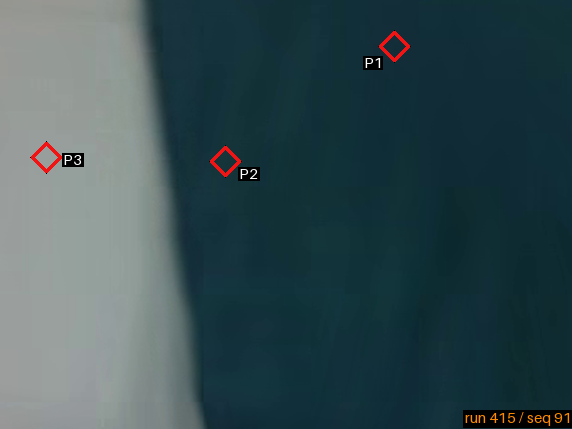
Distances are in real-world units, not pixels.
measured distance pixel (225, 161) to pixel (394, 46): 9 centimeters
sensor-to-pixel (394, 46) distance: 38 centimeters
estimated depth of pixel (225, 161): 33 centimeters
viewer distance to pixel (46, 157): 32 centimeters
